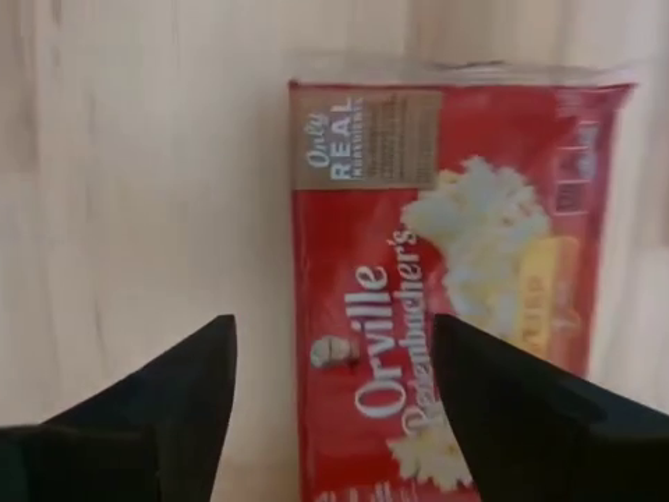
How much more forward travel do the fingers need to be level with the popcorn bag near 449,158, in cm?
About 4.2 centimetres along the axis.
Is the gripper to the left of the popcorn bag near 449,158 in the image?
yes
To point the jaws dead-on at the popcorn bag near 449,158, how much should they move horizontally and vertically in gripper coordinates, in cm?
Shift 3.6 centimetres right and 3.5 centimetres up.
